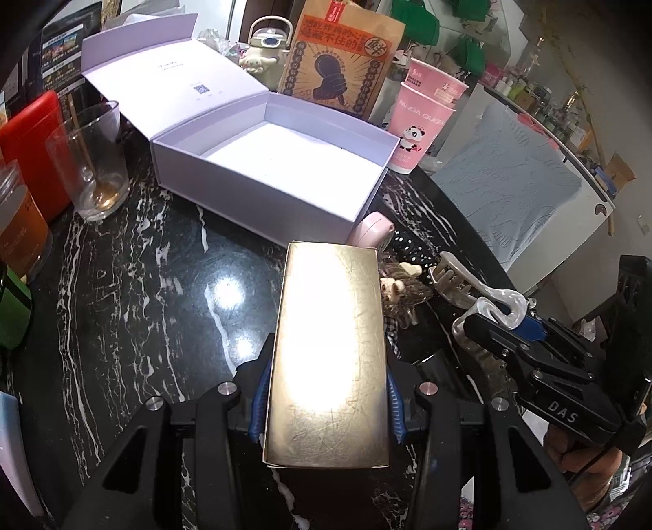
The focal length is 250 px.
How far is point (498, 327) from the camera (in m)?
0.130
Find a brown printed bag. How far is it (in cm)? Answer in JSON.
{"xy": [336, 81], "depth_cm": 29.6}
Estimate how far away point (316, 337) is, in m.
0.094
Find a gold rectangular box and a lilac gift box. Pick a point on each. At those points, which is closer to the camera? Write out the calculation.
Gold rectangular box: pixel (327, 405), depth ≈ 8.0 cm
Lilac gift box: pixel (288, 168), depth ≈ 28.3 cm
Compare the depths: 8.0 < 28.3
Answer: gold rectangular box
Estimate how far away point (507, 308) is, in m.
0.166
